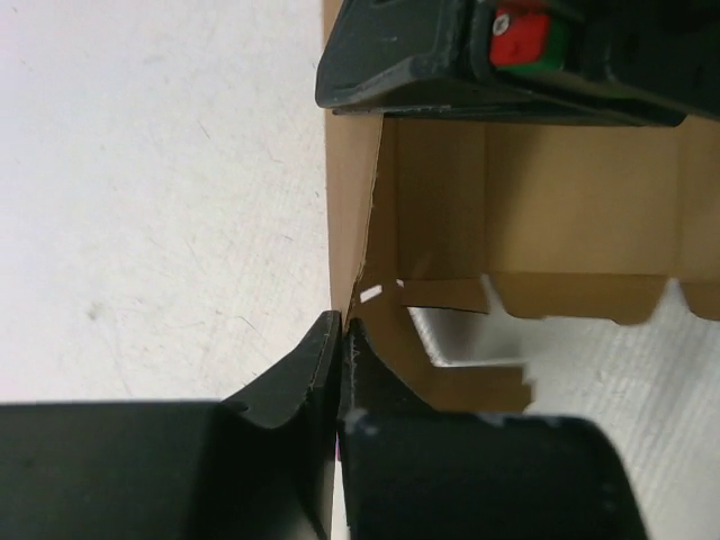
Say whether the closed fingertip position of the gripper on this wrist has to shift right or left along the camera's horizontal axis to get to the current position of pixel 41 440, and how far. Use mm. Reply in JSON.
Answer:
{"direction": "left", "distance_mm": 18}

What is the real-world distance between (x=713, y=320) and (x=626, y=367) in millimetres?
44

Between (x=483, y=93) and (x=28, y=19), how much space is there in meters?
0.512

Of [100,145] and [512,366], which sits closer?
[512,366]

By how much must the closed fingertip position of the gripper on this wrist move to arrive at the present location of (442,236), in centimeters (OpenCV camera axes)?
(5.2, -3.8, 9.7)

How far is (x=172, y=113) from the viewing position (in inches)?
13.46

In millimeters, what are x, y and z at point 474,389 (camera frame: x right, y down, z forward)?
(65, 64, 245)

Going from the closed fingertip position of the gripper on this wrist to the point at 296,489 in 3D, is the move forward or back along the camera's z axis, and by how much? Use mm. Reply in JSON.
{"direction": "back", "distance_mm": 92}

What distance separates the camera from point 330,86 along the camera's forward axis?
12.0 centimetres

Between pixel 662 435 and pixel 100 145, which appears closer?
pixel 662 435

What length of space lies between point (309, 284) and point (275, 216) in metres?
0.054

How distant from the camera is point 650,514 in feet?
0.717

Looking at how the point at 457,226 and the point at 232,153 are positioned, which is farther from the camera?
the point at 232,153

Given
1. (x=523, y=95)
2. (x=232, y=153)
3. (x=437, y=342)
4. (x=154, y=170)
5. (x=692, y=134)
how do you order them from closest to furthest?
(x=523, y=95), (x=692, y=134), (x=437, y=342), (x=232, y=153), (x=154, y=170)

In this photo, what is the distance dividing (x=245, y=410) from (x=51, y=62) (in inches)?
18.56

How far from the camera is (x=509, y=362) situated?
244mm

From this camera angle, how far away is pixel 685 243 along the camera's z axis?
20.8cm

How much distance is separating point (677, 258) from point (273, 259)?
0.760ft

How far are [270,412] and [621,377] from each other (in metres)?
0.215

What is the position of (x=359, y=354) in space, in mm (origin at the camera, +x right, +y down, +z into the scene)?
(0, 19, 105)

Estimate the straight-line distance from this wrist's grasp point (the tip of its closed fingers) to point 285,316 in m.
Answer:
0.159

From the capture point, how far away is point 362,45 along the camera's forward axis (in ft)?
0.326

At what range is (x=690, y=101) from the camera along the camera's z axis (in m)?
0.066

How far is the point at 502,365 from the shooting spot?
0.806 ft

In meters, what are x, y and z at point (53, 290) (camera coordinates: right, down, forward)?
(-0.277, 0.014, 0.399)

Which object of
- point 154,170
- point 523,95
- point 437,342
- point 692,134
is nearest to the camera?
point 523,95

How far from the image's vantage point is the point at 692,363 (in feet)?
0.694
